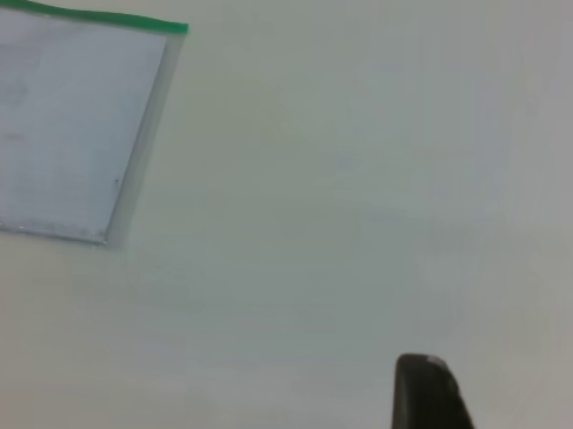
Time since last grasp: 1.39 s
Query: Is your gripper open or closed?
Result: I can't tell, because only one dark fingertip is clearly in view.
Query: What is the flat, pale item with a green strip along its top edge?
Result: It looks like a clear plastic zip bag.
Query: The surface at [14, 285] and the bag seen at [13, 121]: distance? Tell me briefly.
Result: My estimate is 14.3 cm.
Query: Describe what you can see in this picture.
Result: A flat, pale plastic bag with a green top edge lies on a plain whitish surface, and a dark gripper finger shows at the bottom.
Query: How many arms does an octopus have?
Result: Eight arms
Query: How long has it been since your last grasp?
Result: 1.39 s
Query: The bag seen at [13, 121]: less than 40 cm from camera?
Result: no
